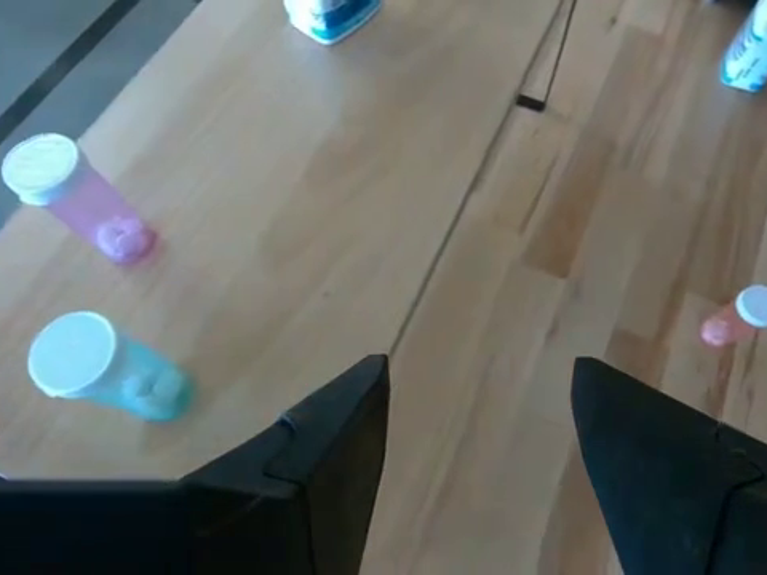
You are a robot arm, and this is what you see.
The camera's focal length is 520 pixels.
quick check: the pink bottle at [80, 198] left or right of the tool tip
Format: JSON
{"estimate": "left"}
Is the teal bottle at [106, 366] positioned less than 6 centimeters from the arm's fingertips? Format: JSON
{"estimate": false}
gripper pushed 20 centimeters where it points... still short of the pink bottle at [80, 198]? Format: JSON
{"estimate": false}
